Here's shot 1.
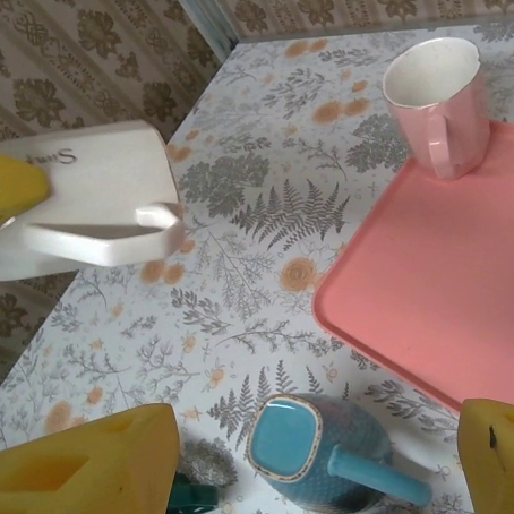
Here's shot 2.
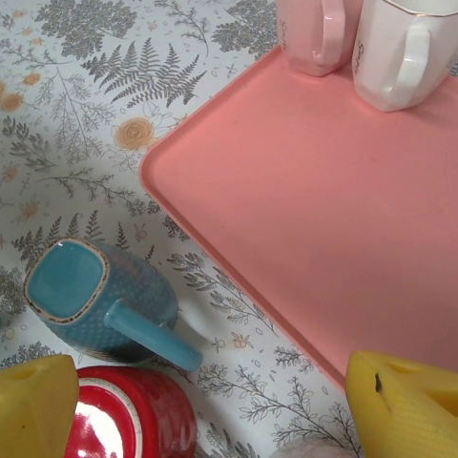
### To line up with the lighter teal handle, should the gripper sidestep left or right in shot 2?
Left

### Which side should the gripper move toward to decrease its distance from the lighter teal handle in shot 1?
Right

